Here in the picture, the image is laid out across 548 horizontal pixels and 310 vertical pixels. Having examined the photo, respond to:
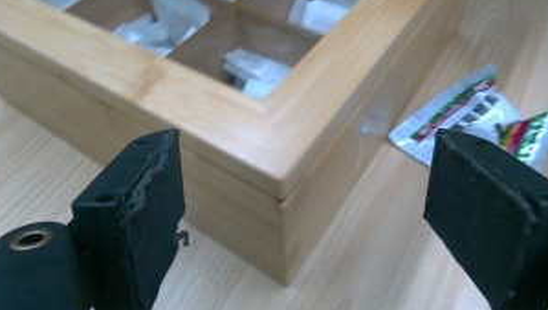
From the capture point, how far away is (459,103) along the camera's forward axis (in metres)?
0.229

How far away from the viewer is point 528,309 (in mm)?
76

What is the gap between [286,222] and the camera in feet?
0.449

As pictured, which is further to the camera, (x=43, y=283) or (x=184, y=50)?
(x=184, y=50)

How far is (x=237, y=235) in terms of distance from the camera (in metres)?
0.173

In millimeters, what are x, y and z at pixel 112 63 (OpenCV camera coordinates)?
(-62, -35, 155)

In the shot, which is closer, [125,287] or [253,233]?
[125,287]

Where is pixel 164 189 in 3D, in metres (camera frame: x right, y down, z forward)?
(-0.025, 0.008, 0.092)

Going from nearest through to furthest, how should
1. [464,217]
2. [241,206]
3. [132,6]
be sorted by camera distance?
1. [464,217]
2. [241,206]
3. [132,6]

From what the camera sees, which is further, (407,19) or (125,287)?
(407,19)

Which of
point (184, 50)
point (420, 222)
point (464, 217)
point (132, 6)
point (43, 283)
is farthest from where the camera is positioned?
point (132, 6)

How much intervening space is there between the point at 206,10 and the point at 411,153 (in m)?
0.136

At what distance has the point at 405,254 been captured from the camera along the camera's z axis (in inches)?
7.56

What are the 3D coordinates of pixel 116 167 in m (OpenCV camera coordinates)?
(-0.033, 0.003, 0.085)

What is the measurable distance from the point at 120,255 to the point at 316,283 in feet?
0.422

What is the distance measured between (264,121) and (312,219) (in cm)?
5.7

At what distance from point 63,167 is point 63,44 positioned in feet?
0.312

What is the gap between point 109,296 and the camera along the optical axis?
0.253 feet

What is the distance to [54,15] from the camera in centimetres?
17.8

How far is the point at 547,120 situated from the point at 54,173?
10.98 inches

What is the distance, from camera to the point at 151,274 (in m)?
0.083

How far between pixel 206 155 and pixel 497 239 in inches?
3.54

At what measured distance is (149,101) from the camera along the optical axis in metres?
0.141
